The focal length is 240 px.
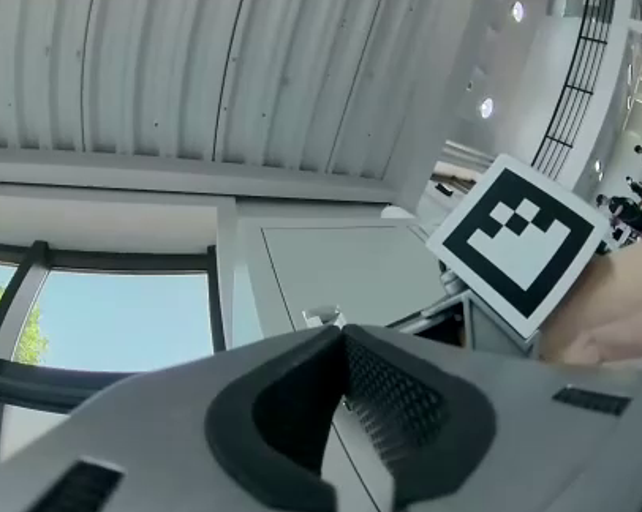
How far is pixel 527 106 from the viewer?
3996mm

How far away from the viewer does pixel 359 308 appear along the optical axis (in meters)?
0.27

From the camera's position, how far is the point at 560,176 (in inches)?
157.34

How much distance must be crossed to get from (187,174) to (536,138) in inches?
282.45

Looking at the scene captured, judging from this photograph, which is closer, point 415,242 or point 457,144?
point 415,242

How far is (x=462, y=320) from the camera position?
0.11 meters

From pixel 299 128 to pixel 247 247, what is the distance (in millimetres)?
1208

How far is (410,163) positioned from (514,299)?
1646 mm

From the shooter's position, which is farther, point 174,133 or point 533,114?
point 533,114

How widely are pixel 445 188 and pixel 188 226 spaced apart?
2.46 meters

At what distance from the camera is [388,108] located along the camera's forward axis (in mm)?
1347

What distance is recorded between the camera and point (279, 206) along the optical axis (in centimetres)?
129.1

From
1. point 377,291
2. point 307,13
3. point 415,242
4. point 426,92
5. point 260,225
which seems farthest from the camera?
point 426,92

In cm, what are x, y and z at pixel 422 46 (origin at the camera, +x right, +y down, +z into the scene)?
(67.0, -135.8, 109.8)

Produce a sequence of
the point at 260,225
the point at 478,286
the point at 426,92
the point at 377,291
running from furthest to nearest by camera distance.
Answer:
the point at 426,92 > the point at 260,225 > the point at 377,291 > the point at 478,286

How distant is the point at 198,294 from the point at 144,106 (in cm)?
96.6

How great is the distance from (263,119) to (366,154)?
75.7 cm

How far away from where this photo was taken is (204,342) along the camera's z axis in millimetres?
947

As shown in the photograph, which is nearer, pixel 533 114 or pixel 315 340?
pixel 315 340

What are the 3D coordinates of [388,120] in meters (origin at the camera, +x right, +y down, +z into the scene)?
(0.459, -0.916, 1.412)

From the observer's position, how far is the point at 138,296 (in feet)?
3.29

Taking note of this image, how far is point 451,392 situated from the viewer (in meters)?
0.06

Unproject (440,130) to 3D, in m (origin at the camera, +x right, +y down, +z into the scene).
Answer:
(0.797, -0.812, 1.315)
